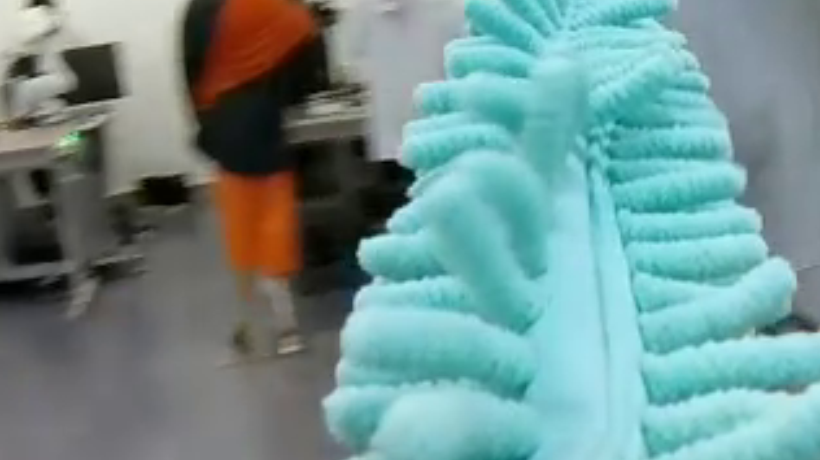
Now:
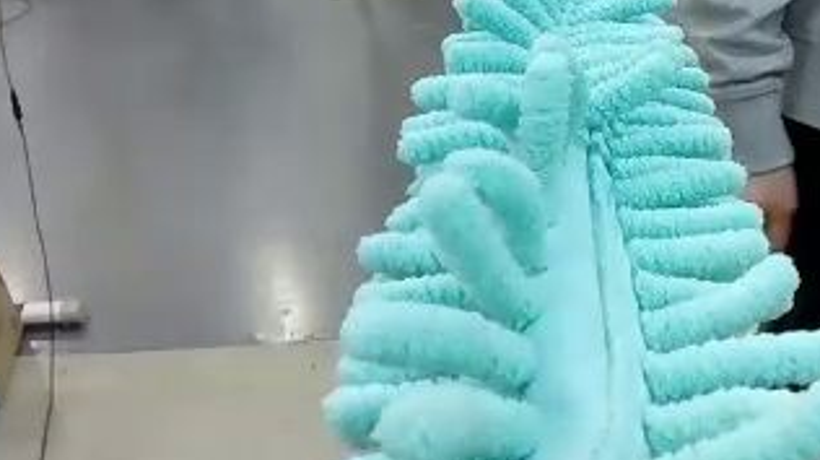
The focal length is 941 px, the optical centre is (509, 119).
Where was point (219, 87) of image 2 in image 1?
out of view
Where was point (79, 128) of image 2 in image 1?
out of view
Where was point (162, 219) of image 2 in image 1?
out of view
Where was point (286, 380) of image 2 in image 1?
out of view
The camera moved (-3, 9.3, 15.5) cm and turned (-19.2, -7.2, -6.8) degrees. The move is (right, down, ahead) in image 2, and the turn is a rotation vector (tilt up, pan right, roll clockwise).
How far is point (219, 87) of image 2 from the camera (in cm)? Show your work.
Match in image 1: out of view, so can't triangulate
Depth ≈ 281.6 cm
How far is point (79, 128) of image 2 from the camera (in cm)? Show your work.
Match in image 1: out of view, so can't triangulate
Depth ≈ 260.3 cm
